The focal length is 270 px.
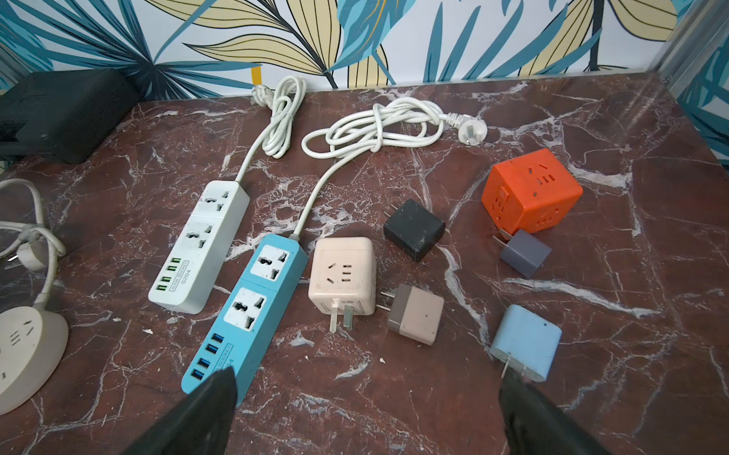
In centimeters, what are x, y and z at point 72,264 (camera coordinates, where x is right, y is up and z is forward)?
(-40.2, -4.8, 37.1)

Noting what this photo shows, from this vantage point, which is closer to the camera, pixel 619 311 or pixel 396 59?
pixel 619 311

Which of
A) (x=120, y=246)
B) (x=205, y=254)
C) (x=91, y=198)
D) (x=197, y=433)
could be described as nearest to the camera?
(x=197, y=433)

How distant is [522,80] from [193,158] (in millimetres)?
546

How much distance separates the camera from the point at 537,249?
0.267 metres

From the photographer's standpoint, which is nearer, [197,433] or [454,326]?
[197,433]

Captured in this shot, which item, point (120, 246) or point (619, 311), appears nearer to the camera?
point (619, 311)

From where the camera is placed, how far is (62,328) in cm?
31.3

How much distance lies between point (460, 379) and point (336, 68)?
0.492 meters

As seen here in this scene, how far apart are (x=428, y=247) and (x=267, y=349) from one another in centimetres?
19.8

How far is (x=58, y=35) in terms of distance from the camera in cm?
50.6

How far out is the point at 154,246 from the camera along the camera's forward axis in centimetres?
36.9

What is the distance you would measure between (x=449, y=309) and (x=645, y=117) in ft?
1.215

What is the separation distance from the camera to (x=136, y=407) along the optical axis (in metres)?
0.268

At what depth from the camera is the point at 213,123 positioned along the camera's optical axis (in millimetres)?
494

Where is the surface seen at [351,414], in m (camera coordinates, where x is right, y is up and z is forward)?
(-0.011, -0.155, 0.242)

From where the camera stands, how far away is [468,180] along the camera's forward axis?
0.354m

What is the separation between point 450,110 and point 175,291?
1.415ft

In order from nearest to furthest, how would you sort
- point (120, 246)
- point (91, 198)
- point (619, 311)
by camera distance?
point (619, 311), point (120, 246), point (91, 198)

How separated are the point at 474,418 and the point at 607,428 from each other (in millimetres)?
101

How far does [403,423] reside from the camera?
0.767 ft

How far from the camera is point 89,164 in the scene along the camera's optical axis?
47.9 centimetres

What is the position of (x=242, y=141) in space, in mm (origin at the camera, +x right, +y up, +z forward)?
(-204, 135, 455)
